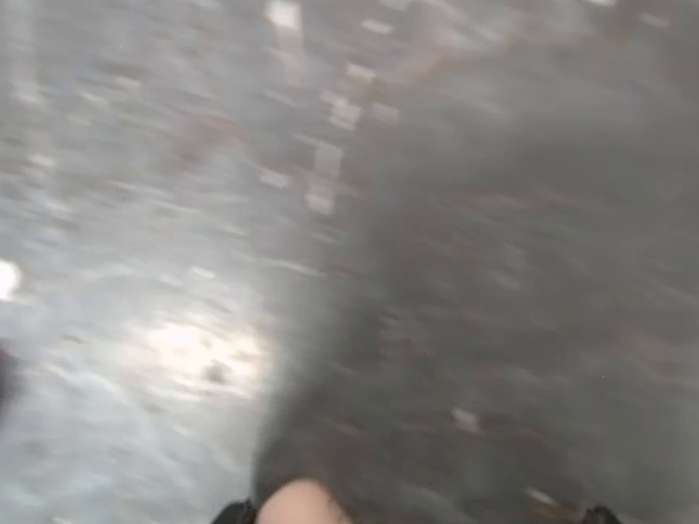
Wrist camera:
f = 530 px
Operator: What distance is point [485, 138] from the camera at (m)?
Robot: Its depth is about 0.081 meters.
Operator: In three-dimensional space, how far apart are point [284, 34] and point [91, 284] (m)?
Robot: Roughly 0.051 meters.
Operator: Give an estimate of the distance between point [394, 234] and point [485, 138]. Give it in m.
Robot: Around 0.021 meters.
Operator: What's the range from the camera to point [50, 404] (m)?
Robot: Roughly 0.105 meters.
